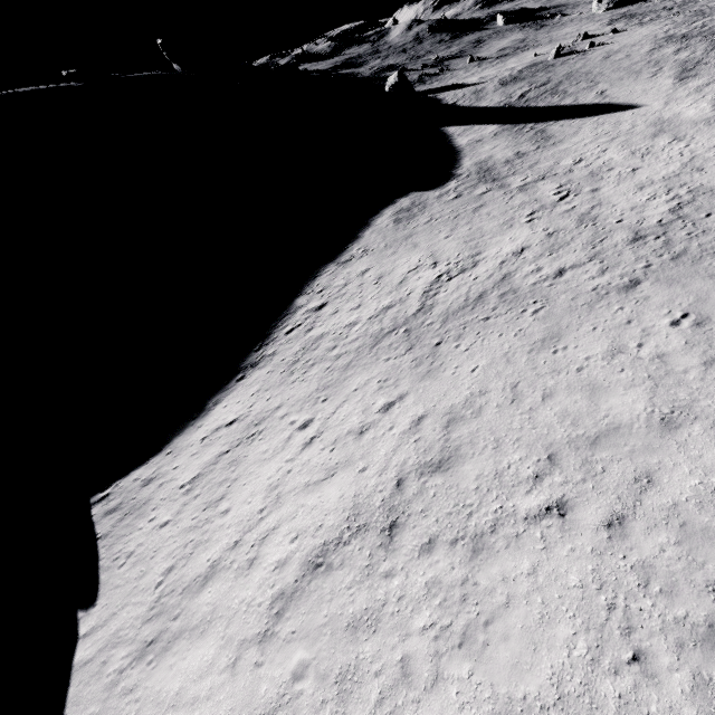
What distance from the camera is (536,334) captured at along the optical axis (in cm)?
1309

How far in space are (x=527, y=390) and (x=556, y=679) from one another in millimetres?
7094

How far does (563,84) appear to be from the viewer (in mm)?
39000

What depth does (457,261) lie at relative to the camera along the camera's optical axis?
19.3 meters

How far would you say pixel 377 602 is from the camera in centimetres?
840

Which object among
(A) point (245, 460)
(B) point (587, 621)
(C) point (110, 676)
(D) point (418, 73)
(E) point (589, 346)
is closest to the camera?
(B) point (587, 621)

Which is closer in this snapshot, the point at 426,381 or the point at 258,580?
the point at 258,580

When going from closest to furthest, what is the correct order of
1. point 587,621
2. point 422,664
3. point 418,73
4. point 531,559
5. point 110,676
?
point 587,621 → point 422,664 → point 531,559 → point 110,676 → point 418,73

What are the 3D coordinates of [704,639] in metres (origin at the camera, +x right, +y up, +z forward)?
(5.83, -4.74, 6.01)

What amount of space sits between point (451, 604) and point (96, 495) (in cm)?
1472

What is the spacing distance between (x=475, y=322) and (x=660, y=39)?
5091 centimetres

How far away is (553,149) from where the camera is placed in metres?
29.1

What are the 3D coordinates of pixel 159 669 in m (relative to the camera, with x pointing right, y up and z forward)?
(-5.01, -7.89, 9.03)

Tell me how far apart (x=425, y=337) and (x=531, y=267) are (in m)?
6.25

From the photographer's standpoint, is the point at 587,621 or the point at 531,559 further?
the point at 531,559

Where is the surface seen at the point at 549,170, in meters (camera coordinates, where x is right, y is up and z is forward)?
(13.84, 13.52, 25.83)

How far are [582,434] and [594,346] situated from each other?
3.64 metres

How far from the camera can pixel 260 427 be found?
15195 millimetres

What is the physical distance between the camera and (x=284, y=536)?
1071cm

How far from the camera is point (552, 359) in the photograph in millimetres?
11938

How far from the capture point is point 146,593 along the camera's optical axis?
35.7ft

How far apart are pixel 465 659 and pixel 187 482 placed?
11.4 meters

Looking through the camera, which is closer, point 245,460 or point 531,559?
point 531,559
